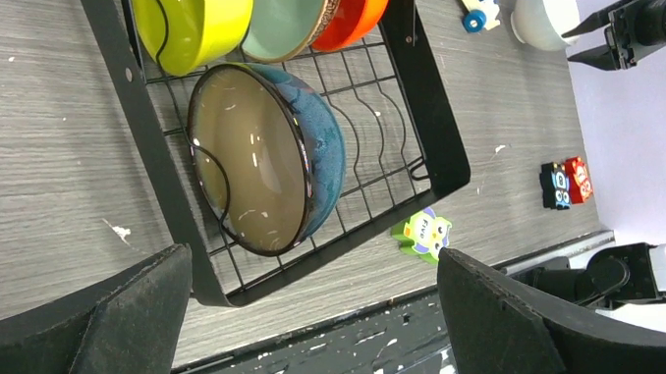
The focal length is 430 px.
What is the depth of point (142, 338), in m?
0.109
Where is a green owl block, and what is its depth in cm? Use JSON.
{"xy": [422, 234], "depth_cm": 44.1}
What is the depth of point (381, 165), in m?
0.445
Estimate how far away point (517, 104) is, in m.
0.635
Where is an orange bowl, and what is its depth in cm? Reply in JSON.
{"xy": [353, 14], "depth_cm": 33.2}
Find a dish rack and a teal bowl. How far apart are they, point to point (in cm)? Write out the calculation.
Dish rack: at (376, 80), depth ≈ 42.2 cm
Teal bowl: at (263, 129), depth ≈ 25.0 cm
Offset across the image ≈ 12.1 cm
Depth offset = 42.2 - 25.0 = 17.2 cm
Distance = sqrt(offset across the image^2 + depth offset^2) = sqrt(12.1^2 + 17.2^2) = 21.0 cm
